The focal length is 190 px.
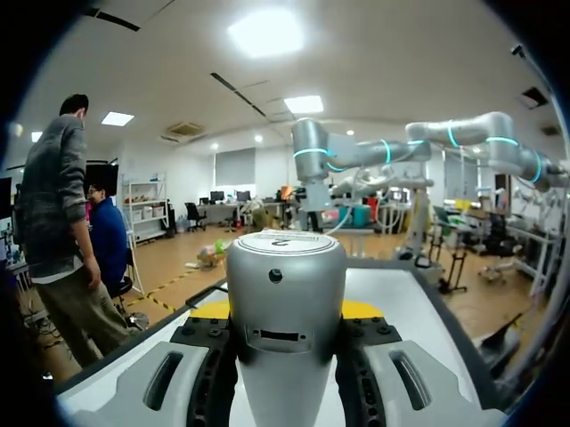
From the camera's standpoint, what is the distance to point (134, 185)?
3447mm

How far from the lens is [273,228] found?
401.9 centimetres

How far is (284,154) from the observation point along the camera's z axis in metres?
5.02

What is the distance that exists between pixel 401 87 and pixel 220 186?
521.4 centimetres

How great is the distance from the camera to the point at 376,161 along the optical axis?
603 millimetres

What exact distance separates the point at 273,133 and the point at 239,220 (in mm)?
2545

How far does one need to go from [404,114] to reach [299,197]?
3.69 meters

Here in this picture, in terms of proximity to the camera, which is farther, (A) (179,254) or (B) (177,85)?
(A) (179,254)

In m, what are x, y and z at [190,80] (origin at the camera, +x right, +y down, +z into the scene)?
(-1.348, -1.898, 1.758)

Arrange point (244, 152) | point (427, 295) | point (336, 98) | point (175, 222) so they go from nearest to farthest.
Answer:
point (427, 295), point (336, 98), point (175, 222), point (244, 152)

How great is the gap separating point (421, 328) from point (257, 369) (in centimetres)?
39.6

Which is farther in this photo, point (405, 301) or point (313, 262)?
point (405, 301)

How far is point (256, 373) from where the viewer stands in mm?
66

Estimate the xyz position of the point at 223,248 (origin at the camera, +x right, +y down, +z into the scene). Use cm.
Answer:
(-100.9, 43.0, 271.8)

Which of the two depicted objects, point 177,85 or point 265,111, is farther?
point 265,111

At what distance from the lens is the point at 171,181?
14.497ft

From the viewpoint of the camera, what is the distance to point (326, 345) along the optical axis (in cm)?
6.9

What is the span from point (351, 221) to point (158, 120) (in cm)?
386.5

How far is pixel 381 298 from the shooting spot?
0.43 metres

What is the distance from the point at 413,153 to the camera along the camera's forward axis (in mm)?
581

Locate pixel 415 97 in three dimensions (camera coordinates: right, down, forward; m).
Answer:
(2.011, -1.971, 2.026)

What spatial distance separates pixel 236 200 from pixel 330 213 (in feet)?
13.38

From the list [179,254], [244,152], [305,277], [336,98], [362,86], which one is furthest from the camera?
[244,152]
